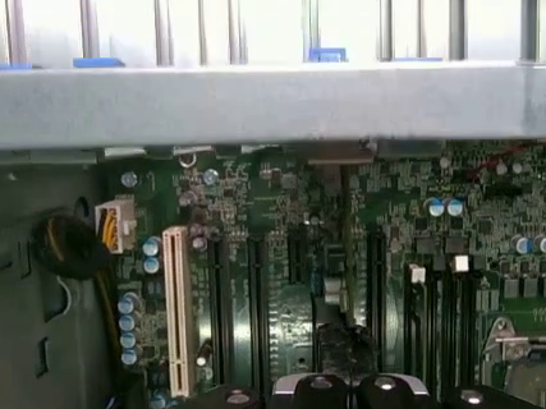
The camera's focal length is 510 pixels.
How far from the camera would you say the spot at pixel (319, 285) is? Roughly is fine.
0.26 meters
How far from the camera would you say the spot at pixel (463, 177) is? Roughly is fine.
0.25 meters
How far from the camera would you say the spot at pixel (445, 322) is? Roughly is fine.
0.26 meters
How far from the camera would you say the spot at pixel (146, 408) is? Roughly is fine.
0.27 meters
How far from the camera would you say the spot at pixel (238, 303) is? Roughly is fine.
0.27 meters
